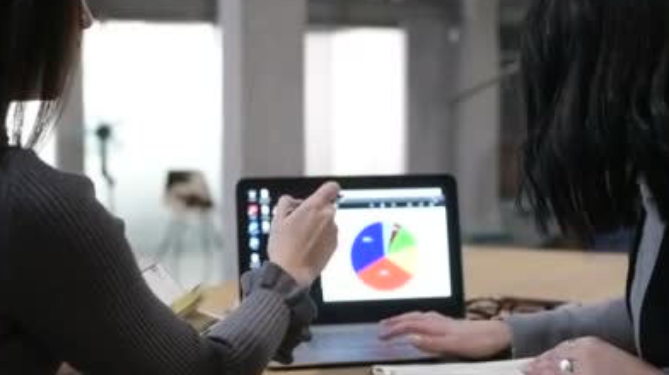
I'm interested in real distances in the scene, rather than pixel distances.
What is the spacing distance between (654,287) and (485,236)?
3762mm

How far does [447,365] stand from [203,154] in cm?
324

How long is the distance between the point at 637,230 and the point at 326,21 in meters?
3.73

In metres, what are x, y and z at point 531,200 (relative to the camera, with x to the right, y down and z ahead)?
(0.25, 0.02, 1.44)

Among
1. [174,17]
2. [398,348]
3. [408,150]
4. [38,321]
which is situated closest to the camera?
[38,321]

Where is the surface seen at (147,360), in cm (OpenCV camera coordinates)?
(-17, 16, 102)

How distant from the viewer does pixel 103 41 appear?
4.19 metres

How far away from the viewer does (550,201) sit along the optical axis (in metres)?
1.39

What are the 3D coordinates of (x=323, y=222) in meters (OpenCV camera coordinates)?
(-0.01, 0.04, 1.27)

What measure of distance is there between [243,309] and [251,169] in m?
2.03

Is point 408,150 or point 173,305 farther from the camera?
point 408,150

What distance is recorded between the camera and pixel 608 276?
2.34 metres

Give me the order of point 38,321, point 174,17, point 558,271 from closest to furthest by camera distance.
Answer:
point 38,321 < point 558,271 < point 174,17

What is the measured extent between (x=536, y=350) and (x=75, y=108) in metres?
2.58

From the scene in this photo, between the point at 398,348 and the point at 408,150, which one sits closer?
the point at 398,348

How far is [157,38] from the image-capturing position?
171 inches

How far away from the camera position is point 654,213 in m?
1.35

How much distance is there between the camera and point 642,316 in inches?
53.2

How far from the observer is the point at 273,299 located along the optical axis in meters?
1.18

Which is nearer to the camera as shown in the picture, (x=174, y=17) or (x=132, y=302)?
(x=132, y=302)

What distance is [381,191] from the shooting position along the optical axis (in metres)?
1.76

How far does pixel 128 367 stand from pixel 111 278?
87 millimetres

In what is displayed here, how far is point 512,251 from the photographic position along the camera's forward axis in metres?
2.75
